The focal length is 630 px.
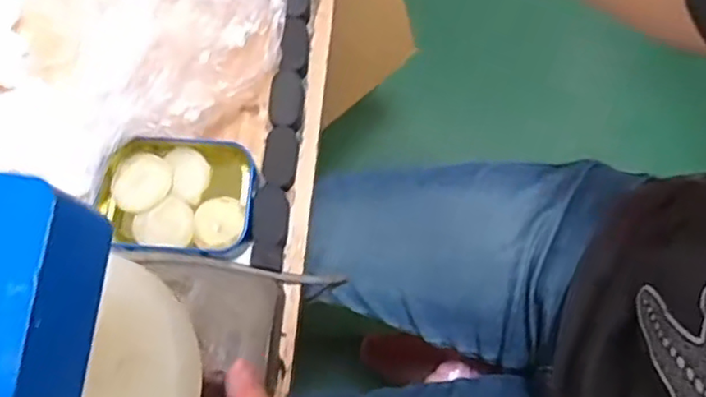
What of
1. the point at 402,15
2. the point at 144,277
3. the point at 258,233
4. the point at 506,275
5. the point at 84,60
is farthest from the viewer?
the point at 402,15

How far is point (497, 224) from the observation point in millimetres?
525

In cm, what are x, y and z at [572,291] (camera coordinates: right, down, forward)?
(15.9, 6.7, 46.2)

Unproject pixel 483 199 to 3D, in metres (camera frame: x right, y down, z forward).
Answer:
(0.110, 0.001, 0.534)

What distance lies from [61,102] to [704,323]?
15.73 inches

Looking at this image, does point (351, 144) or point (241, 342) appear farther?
point (351, 144)

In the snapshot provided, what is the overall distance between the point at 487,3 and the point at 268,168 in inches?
35.59

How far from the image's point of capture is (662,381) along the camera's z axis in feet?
1.204

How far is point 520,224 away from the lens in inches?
20.55

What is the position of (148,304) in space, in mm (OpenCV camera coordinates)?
(-73, 38, 227)

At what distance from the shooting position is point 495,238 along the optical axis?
52.4cm

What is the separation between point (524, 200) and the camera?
1.758 ft

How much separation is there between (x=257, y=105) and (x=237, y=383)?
19.0cm

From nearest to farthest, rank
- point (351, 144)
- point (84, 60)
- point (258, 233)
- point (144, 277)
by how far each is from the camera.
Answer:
point (144, 277) → point (258, 233) → point (84, 60) → point (351, 144)

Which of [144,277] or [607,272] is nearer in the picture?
[144,277]

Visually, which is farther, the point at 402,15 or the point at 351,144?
the point at 351,144

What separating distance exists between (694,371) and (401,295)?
25.2 cm

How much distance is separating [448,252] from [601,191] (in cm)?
14.0

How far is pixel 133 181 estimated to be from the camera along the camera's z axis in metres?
0.396

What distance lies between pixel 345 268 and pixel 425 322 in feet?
0.281

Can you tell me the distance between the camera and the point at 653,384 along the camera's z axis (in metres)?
0.376

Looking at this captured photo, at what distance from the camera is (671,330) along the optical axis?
36.1cm

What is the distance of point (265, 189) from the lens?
15.21 inches
